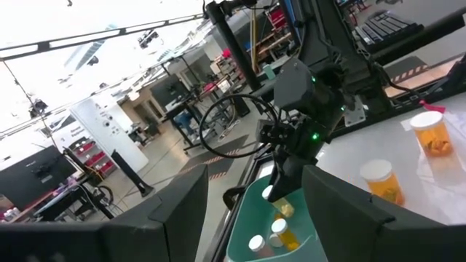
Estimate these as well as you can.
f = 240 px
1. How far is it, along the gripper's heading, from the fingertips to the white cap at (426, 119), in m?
0.276 metres
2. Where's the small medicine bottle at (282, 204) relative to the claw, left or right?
Right
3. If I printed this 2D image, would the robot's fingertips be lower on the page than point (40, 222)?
No
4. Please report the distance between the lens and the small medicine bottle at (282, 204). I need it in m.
0.441 metres
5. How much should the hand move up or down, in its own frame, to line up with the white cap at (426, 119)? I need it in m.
Down: 0.056 metres
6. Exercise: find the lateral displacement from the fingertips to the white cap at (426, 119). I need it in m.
Right: 0.306 metres
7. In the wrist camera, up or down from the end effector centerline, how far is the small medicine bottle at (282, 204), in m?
Down: 0.221 metres
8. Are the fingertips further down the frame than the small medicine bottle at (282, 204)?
No
